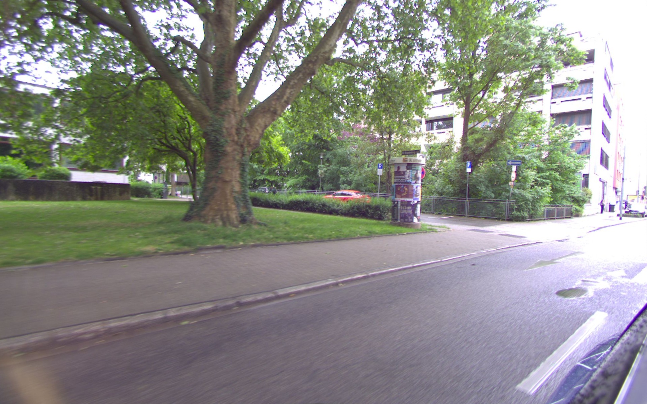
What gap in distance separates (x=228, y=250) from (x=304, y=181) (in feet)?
93.2

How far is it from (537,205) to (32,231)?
23689mm

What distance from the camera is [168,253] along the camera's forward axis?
6836mm

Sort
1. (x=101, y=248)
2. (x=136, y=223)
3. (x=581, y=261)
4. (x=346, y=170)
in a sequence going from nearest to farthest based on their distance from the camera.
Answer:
(x=101, y=248)
(x=581, y=261)
(x=136, y=223)
(x=346, y=170)

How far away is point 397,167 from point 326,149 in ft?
69.4

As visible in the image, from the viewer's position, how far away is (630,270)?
23.8ft

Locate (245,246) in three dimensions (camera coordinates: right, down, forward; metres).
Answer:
(-1.75, 1.11, 7.99)

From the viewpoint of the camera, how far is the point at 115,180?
94.7ft

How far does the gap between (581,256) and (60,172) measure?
27.3 metres

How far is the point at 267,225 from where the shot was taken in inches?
403

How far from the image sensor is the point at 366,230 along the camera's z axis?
1149cm

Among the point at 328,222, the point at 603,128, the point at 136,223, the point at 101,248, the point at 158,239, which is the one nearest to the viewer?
the point at 101,248

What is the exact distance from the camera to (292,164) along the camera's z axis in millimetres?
36788

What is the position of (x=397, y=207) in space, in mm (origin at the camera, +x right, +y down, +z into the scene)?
(3209, 391, 13802)

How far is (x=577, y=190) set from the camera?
25317mm

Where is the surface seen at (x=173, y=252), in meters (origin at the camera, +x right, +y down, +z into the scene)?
(-3.01, 1.08, 6.91)

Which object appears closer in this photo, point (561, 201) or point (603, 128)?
point (561, 201)

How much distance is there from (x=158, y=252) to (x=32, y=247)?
7.26ft

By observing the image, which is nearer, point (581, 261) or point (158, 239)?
point (158, 239)

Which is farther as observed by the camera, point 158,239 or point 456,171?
point 456,171

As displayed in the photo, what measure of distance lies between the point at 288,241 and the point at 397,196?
6.52 metres

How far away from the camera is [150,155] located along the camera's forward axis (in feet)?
84.6

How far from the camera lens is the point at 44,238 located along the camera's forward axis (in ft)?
23.6
